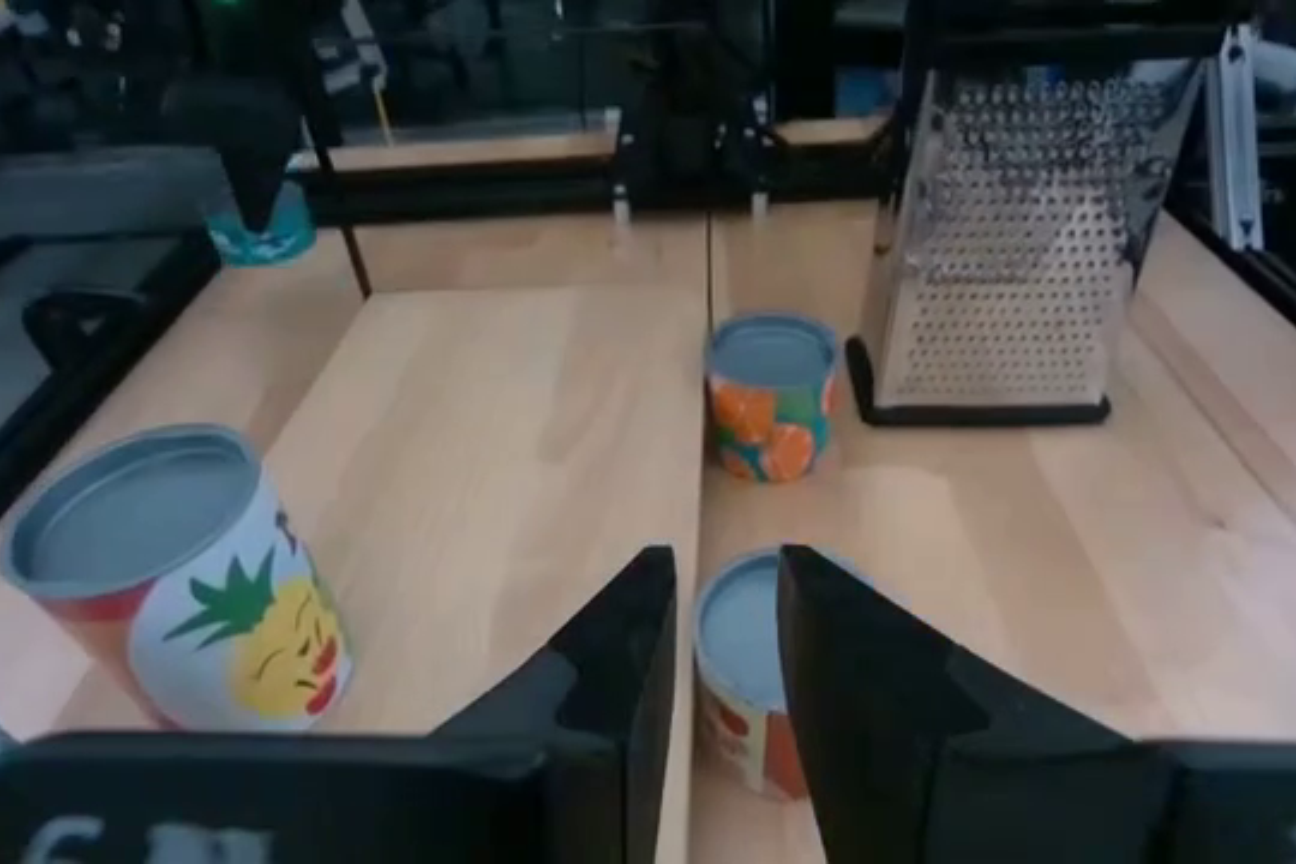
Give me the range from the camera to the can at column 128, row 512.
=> About 219 mm
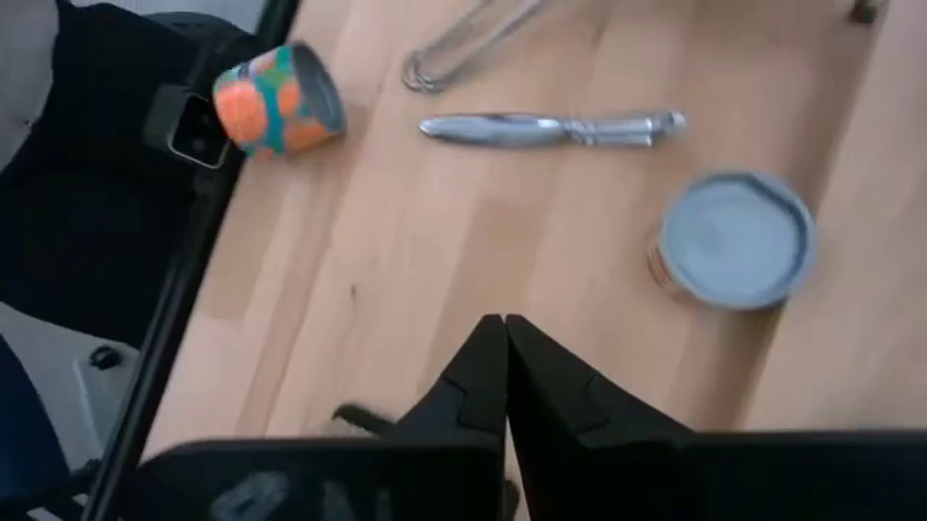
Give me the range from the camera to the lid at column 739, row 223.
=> About 223 mm
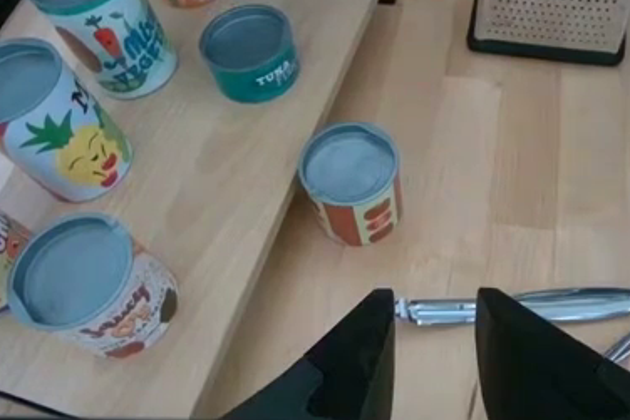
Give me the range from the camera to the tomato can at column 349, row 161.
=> About 352 mm
